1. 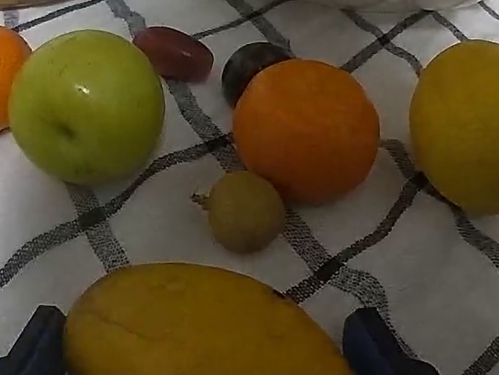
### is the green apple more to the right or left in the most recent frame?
left

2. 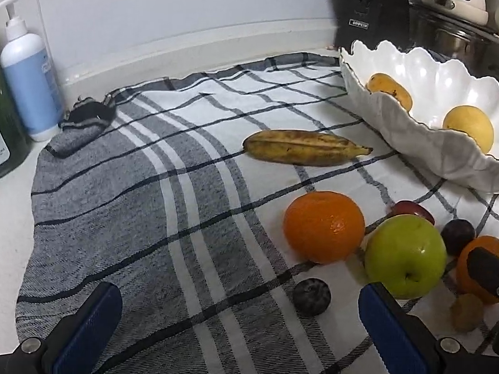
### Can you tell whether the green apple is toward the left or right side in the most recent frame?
right

